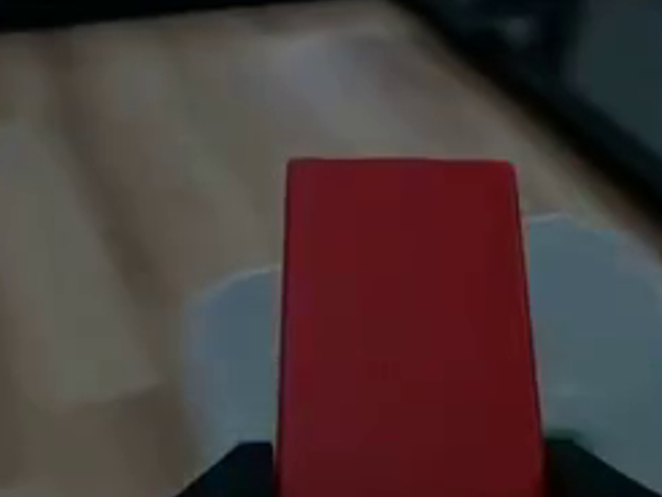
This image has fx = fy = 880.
Is it the case that the spot at (482, 101) is closer to the camera than the red bar near (401, 382)? Return a boolean.
=> false
How far from the camera would you say the spot at (25, 414) is (cm)? Number only.
=> 29.7
what depth is the spot at (649, 36) at
In cm, please. Number only.
=> 275.3
Between the spot at (287, 320) and the spot at (187, 455), which is further from where the shot was taken?
=> spot at (187, 455)
How long would a straight line from the spot at (133, 39) to the red bar near (401, 382) be (cm)? Number only.
=> 47.3
What's the distance from my viewpoint to the spot at (133, 39) (cm)? Number only.
=> 53.5
Can you tell how far the spot at (52, 341) is from the camera (cm)? Number only.
=> 32.7
